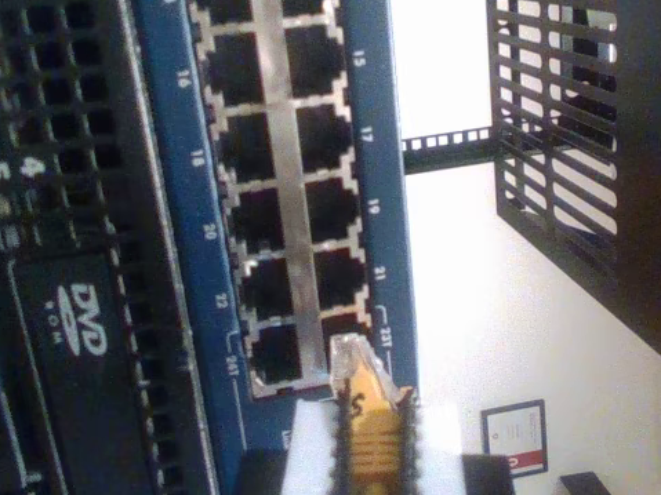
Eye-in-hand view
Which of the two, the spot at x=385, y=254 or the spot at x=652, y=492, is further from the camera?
the spot at x=652, y=492
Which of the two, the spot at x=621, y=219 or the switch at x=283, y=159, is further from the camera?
the spot at x=621, y=219
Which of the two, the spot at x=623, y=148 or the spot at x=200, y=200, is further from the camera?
the spot at x=623, y=148
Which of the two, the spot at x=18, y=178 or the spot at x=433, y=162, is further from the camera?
the spot at x=433, y=162
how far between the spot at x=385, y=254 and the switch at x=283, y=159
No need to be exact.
3 cm
